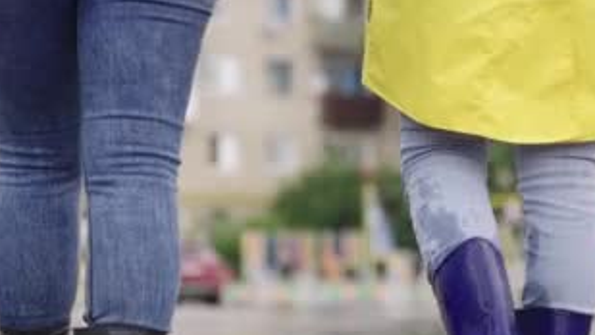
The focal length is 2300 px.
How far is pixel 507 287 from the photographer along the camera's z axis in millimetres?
4304

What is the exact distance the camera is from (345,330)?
17747 millimetres

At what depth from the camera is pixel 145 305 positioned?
406cm

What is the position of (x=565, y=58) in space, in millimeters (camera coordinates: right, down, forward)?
(511, -208, 4418)

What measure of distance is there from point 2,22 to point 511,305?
3.52ft

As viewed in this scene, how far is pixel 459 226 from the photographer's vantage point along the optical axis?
435cm

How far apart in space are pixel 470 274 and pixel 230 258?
7181cm

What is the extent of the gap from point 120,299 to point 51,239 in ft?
1.52

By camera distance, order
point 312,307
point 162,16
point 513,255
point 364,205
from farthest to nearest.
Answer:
point 364,205, point 513,255, point 312,307, point 162,16

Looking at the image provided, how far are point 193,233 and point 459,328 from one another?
7262 cm

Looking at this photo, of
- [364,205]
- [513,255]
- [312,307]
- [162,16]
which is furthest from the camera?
[364,205]

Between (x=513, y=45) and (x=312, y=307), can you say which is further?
(x=312, y=307)

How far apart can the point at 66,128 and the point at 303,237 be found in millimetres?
66250

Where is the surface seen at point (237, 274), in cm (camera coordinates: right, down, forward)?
(-197, 353, 7600)

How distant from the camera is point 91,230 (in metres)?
4.09

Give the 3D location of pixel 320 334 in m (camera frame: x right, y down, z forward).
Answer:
(0.17, 1.19, 16.49)

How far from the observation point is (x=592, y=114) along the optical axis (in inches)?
175

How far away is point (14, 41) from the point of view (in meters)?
4.21

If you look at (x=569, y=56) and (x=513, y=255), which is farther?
(x=513, y=255)

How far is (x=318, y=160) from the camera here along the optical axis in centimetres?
7836

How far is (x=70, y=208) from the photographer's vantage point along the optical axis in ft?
14.7

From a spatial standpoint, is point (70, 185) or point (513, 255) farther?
point (513, 255)

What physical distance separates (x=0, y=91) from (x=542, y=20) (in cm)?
104
